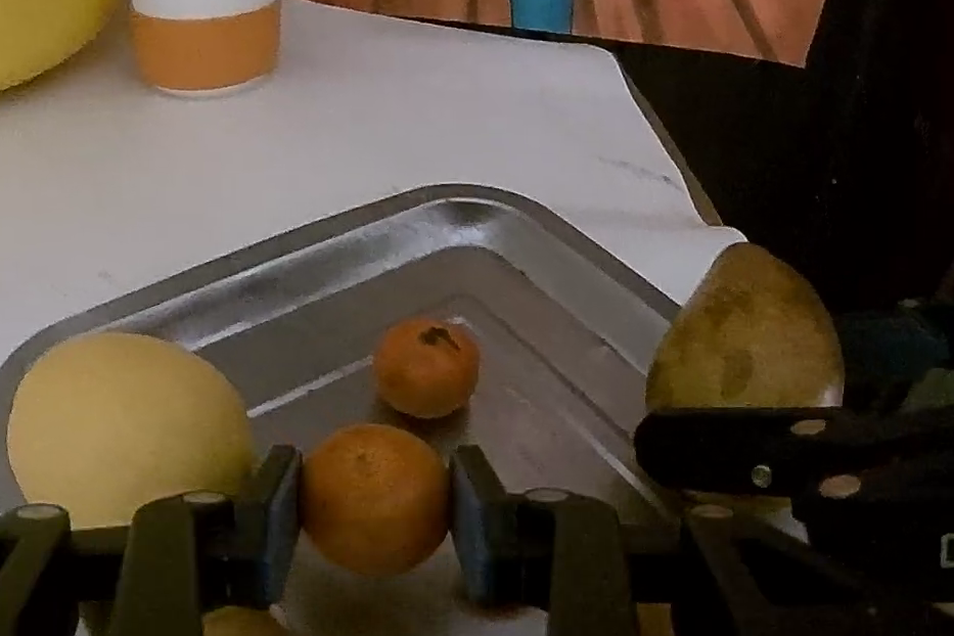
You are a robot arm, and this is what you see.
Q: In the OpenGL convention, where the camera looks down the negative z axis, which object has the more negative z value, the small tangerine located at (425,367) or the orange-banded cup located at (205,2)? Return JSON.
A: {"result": "the orange-banded cup"}
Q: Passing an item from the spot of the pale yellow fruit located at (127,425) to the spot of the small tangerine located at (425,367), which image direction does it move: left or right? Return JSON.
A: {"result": "right"}
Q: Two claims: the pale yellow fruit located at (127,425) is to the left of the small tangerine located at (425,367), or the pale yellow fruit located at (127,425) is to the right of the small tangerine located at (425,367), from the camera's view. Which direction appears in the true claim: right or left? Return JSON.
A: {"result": "left"}
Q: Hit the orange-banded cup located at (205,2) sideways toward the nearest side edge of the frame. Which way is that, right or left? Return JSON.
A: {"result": "left"}
